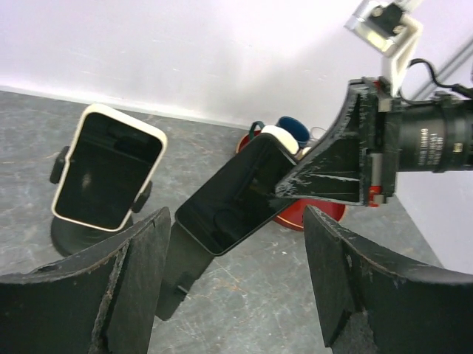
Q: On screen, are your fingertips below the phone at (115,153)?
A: Yes.
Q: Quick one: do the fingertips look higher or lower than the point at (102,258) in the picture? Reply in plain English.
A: The fingertips are higher in the picture.
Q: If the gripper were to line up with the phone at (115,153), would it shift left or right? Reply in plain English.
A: In this image, the phone at (115,153) sits on the gripper's left.
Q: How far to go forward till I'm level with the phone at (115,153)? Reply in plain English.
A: Counting only the direction the gripper points, the phone at (115,153) is ahead of the jaw tips by 0.108 meters.
